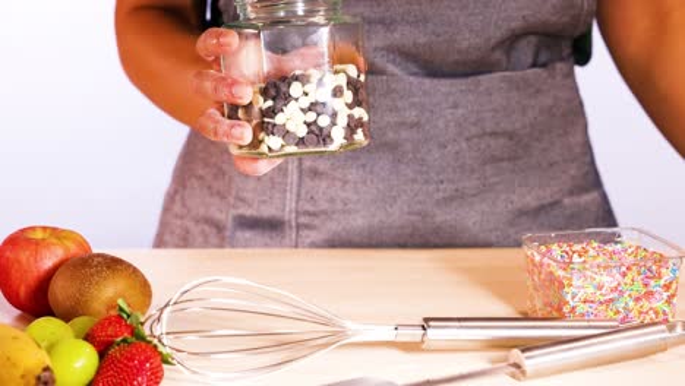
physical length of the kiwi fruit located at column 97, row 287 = 6.1 cm
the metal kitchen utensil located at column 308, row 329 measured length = 28.5 cm
